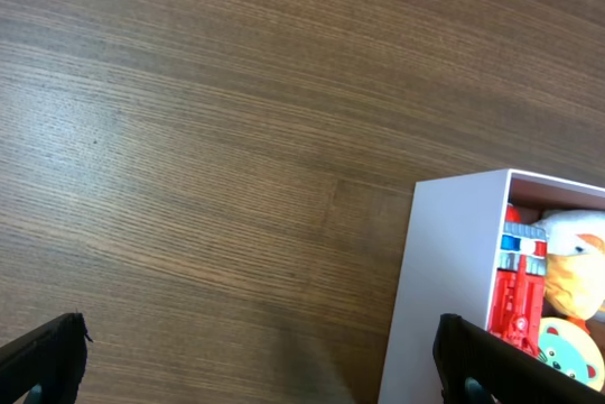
lateral offset of the red toy fire truck from the gripper fingers (millimeters)?
147 millimetres right
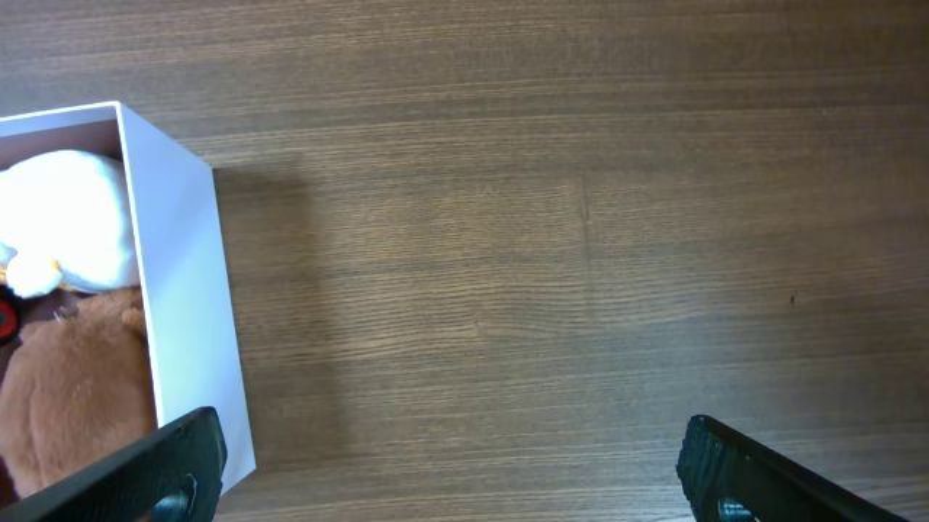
lateral offset of the white toy from the gripper fingers (millimeters)?
186 millimetres left
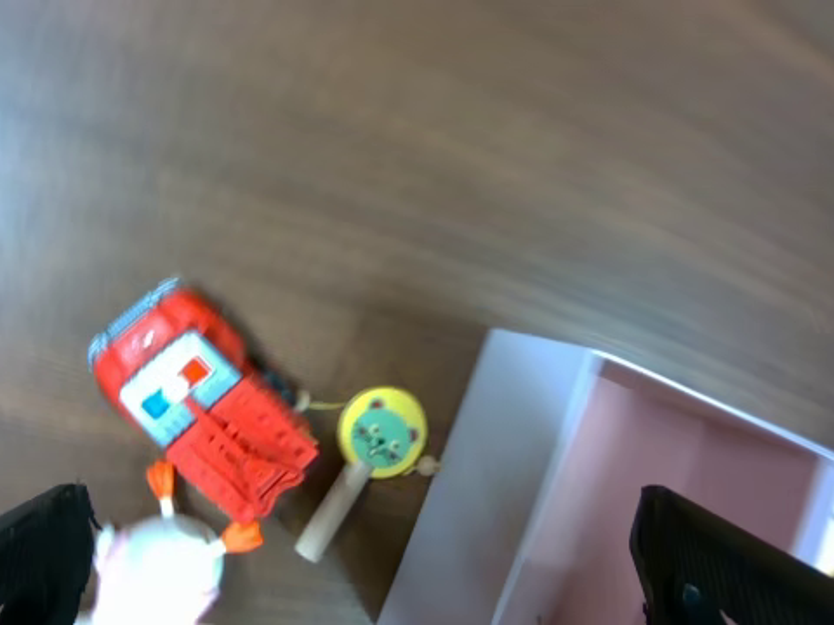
lateral offset of the red toy fire truck from the gripper fingers (millimeters)?
69 millimetres left
